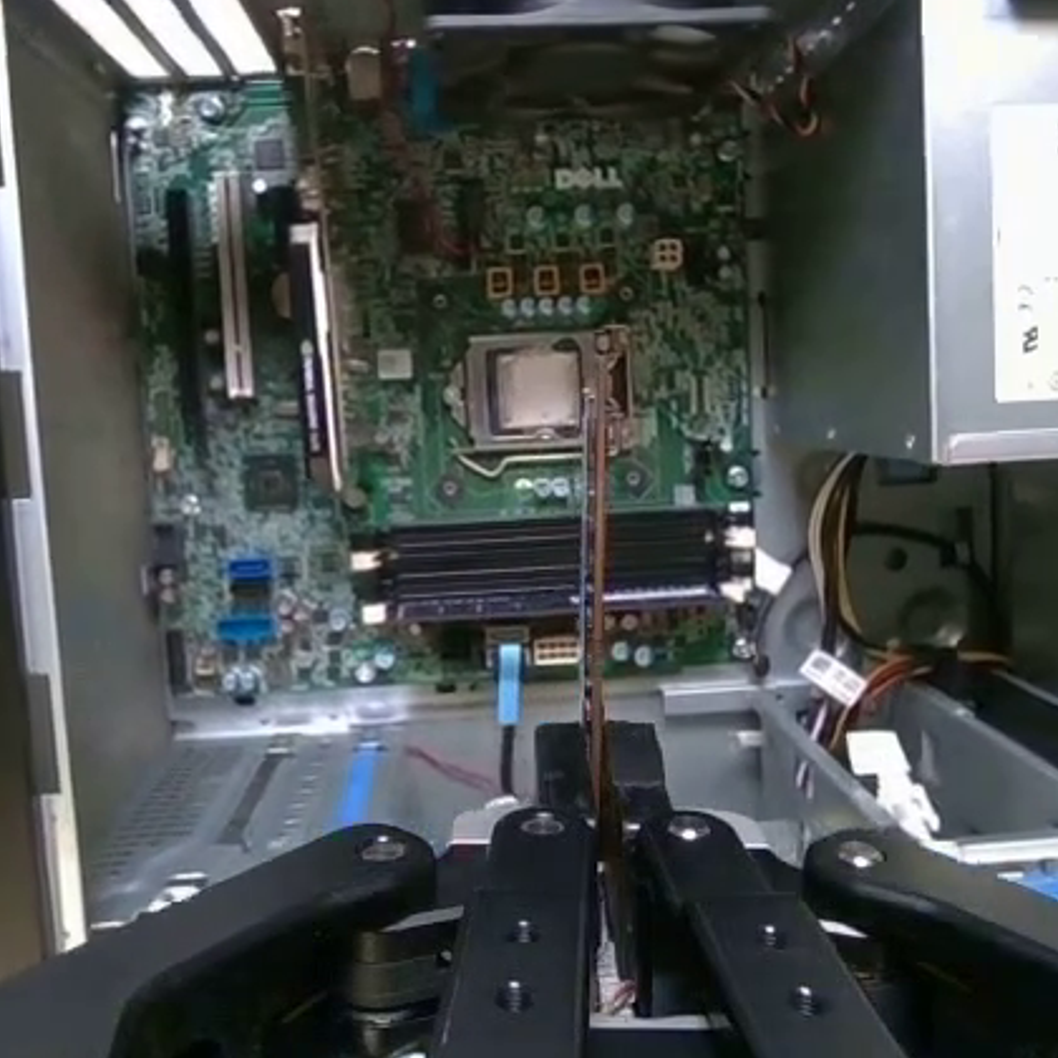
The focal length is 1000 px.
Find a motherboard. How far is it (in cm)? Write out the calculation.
Position in the image: (376, 295)
Edge pixels: (147, 397), (748, 366)
Span in the image = sqrt((748 - 147)^2 + (397 - 366)^2) = 602 px
Physical span ≈ 24.3 cm
Distance from the camera = focal length * physical span / span in the image = 1000 * 24.3 / 602 = 40.4 cm
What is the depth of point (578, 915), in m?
0.096
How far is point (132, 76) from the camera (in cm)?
38.2
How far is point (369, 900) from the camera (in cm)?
10.3
